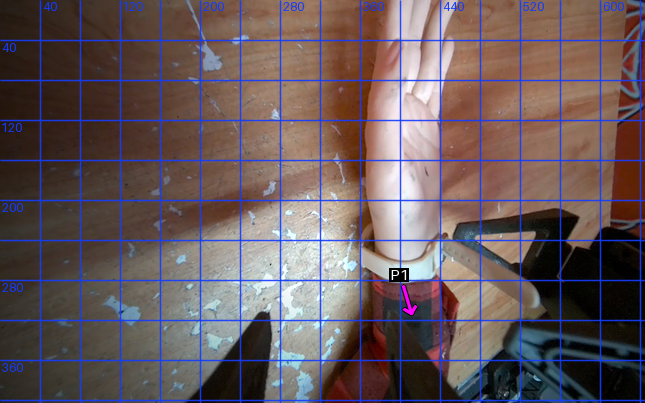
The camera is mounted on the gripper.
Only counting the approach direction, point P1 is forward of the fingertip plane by 47 millimeters.
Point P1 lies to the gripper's right.
